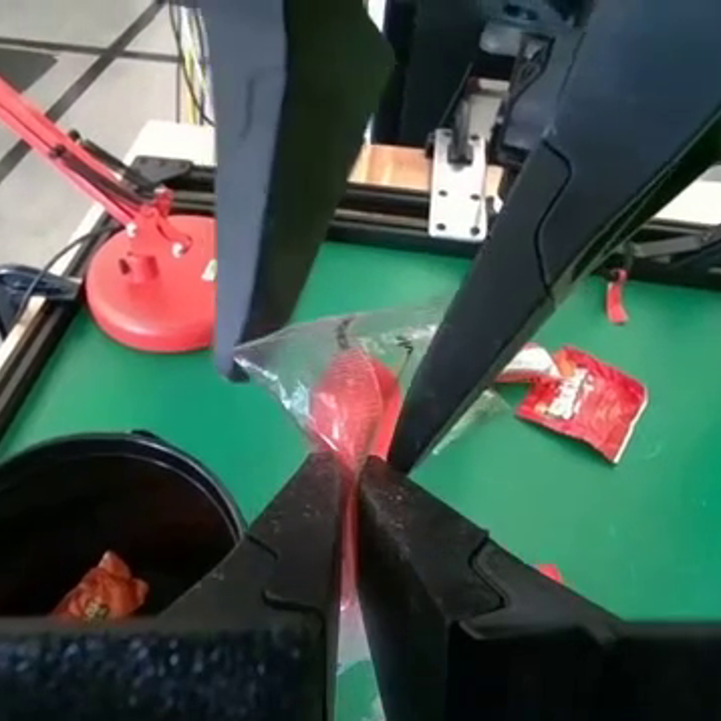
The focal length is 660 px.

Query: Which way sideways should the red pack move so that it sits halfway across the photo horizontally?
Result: Left
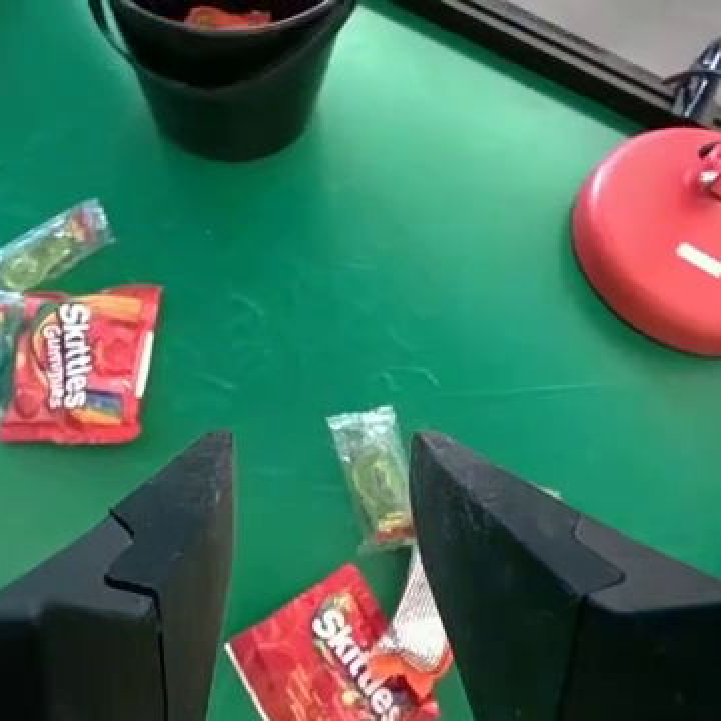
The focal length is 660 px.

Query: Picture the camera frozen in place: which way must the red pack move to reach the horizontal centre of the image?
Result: Right
